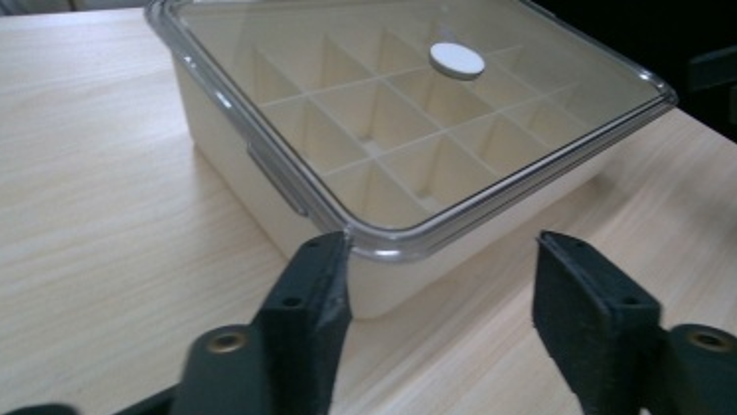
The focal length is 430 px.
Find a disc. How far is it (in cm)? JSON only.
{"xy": [457, 60], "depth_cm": 26.4}
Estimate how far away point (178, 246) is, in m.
0.225
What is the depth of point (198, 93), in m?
0.225
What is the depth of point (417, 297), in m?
0.240
